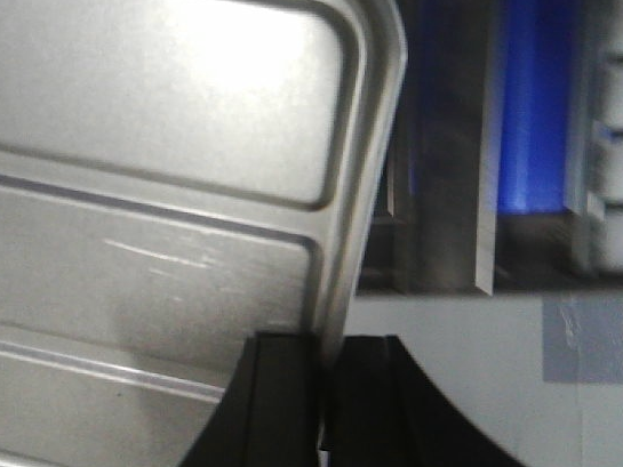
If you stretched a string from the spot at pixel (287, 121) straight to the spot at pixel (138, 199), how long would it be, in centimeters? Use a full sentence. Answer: The estimated distance from the spot at pixel (138, 199) to the spot at pixel (287, 121) is 3.6 cm.
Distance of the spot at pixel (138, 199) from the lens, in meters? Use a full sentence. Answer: In camera coordinates, the spot at pixel (138, 199) has a depth of 0.121 m.
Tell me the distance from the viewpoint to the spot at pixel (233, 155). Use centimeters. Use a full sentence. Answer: From the viewpoint of this photo, the spot at pixel (233, 155) is 11.6 cm away.
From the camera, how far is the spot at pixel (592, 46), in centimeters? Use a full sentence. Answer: Along the camera's viewing axis, the spot at pixel (592, 46) is 26.3 cm out.
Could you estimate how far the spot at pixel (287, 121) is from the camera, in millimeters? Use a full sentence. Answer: The camera is separated from the spot at pixel (287, 121) by 113 mm.
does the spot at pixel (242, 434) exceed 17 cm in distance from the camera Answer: No.
